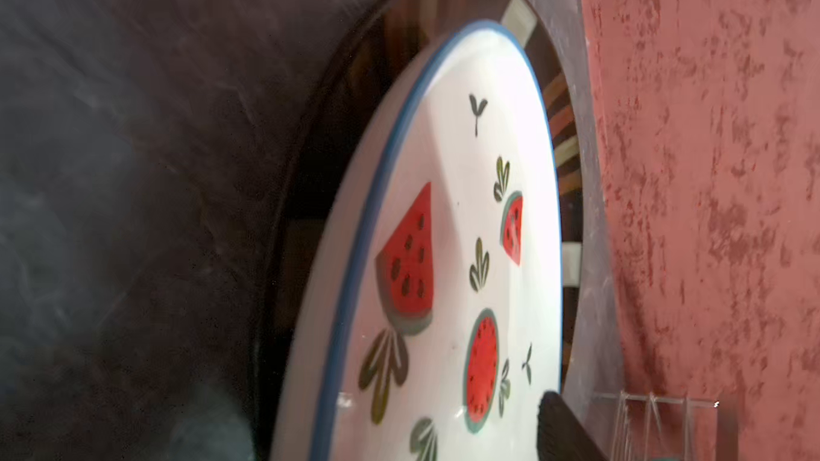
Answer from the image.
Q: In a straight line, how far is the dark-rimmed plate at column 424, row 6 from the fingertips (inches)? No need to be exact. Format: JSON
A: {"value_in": 4}
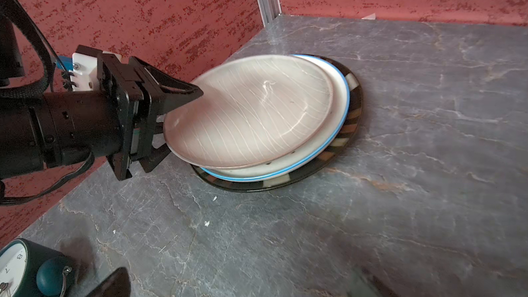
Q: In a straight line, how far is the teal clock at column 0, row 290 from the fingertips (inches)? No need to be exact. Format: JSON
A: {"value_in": 12}
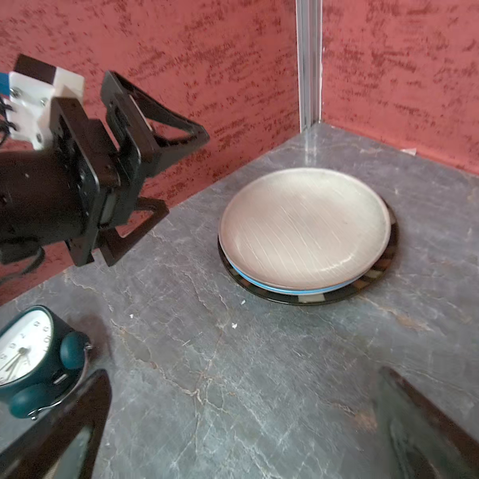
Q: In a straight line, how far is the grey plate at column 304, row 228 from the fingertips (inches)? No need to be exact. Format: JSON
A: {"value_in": 11}
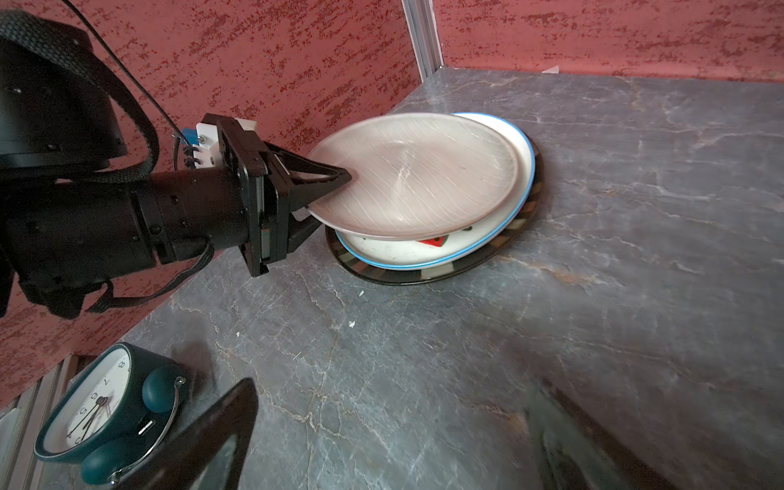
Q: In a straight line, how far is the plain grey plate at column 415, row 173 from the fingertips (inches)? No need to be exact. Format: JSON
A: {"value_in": 9}
